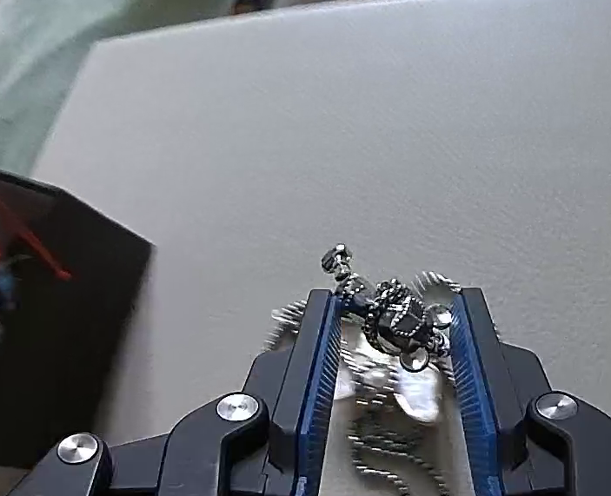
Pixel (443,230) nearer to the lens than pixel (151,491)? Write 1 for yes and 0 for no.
0
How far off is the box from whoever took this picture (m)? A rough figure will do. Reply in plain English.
0.21 m or so.
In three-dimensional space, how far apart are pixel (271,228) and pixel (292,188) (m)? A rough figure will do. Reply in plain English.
approx 0.02 m
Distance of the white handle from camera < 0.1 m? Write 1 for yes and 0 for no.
This photo doesn't show any white handle.
